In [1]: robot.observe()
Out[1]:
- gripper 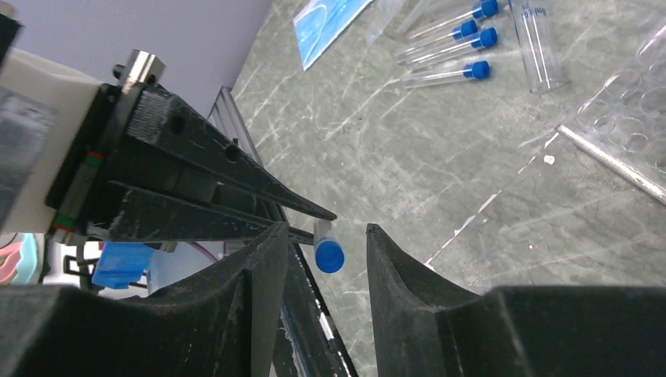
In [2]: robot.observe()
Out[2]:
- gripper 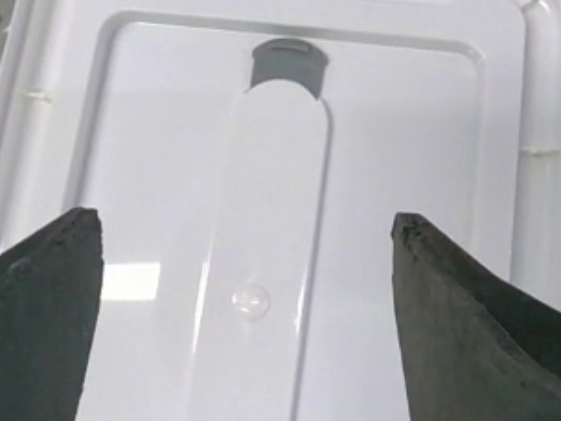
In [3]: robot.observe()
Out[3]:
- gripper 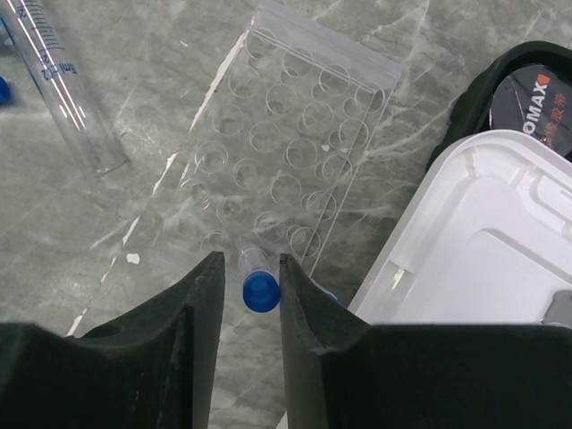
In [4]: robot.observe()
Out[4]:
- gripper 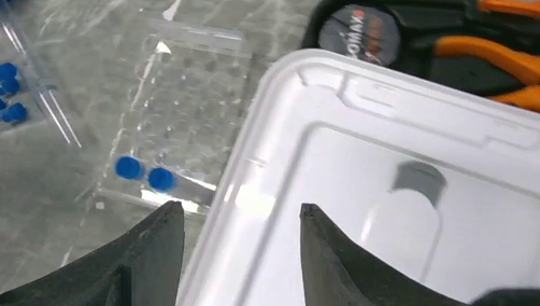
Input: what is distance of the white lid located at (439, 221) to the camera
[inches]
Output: about 10.8 inches
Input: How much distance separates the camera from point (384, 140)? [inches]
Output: about 11.1 inches
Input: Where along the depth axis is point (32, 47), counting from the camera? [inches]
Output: about 15.0 inches
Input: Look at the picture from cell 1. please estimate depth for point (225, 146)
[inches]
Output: about 6.2 inches
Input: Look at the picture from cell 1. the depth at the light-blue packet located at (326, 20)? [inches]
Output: about 17.5 inches
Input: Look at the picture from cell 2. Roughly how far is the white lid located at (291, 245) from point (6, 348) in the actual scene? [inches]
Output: about 8.0 inches
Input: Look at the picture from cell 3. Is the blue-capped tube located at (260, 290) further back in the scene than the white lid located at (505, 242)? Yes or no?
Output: no
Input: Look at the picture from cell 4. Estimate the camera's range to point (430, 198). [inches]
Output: about 10.9 inches
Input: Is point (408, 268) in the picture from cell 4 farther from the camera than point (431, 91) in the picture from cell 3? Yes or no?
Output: yes
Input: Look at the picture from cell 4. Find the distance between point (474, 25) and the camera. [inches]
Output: about 11.9 inches
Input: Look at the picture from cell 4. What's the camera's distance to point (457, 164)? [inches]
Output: about 10.8 inches
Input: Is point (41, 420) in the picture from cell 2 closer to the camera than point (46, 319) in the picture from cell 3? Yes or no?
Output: yes
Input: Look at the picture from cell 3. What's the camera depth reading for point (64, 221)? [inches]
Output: about 7.9 inches
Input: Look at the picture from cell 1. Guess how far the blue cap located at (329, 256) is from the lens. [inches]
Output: about 5.9 inches
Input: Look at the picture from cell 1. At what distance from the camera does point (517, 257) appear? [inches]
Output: about 9.3 inches
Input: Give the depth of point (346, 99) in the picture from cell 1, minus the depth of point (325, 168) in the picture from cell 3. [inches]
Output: 6.9 inches
